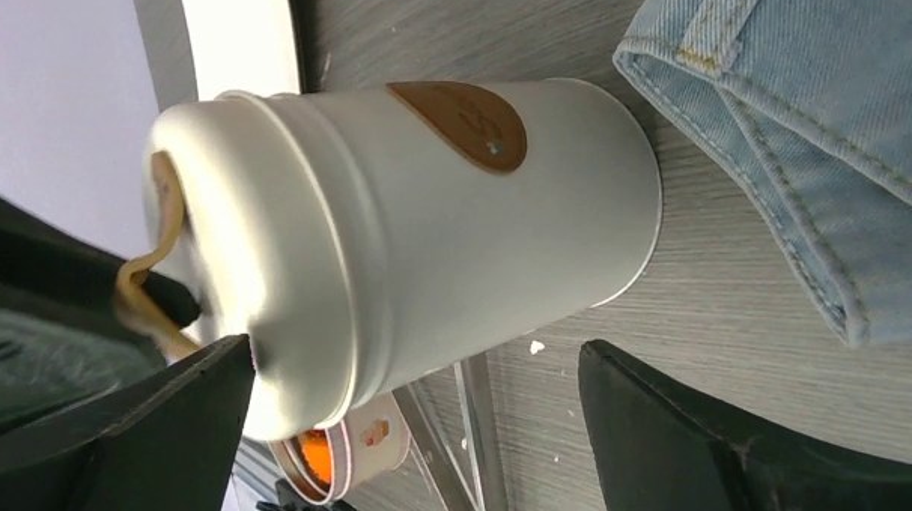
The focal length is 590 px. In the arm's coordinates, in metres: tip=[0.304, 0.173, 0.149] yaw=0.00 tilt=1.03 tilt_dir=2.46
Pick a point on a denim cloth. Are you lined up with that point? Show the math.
Denim cloth: pixel (766, 42)
Going straight down, the gripper lands at: (695, 259)
Error right in the picture ≈ 0.039 m
Error up in the picture ≈ 0.074 m
Picture right, in the arm's axes = (cos(yaw), sin(yaw)) = (cos(0.00), sin(0.00)) = (1.000, 0.000)
Picture up, in the arm's axes = (-sin(yaw), cos(yaw)) = (0.000, 1.000)
Move = error right * picture right + error up * picture up = 0.039 * (1.000, 0.000) + 0.074 * (0.000, 1.000) = (0.039, 0.074) m
Target = tip + move = (0.304, 0.173) + (0.039, 0.074) = (0.343, 0.247) m
Distance to move = sqrt(0.039^2 + 0.074^2) = 0.084 m
Lined up (within 0.02 m)? 0.084 >= 0.02, so no
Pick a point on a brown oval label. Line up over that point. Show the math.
Brown oval label: pixel (468, 114)
Going straight down, the gripper lands at: (695, 259)
Error right in the picture ≈ -0.037 m
Error up in the picture ≈ 0.056 m
Picture right, in the arm's axes = (cos(yaw), sin(yaw)) = (cos(0.00), sin(0.00)) = (1.000, 0.000)
Picture up, in the arm's axes = (-sin(yaw), cos(yaw)) = (0.000, 1.000)
Move = error right * picture right + error up * picture up = -0.037 * (1.000, 0.000) + 0.056 * (0.000, 1.000) = (-0.037, 0.056) m
Target = tip + move = (0.304, 0.173) + (-0.037, 0.056) = (0.267, 0.229) m
Distance to move = sqrt((-0.037)^2 + 0.056^2) = 0.067 m
Lined up to begin with (within 0.02 m)? 0.067 >= 0.02, so no
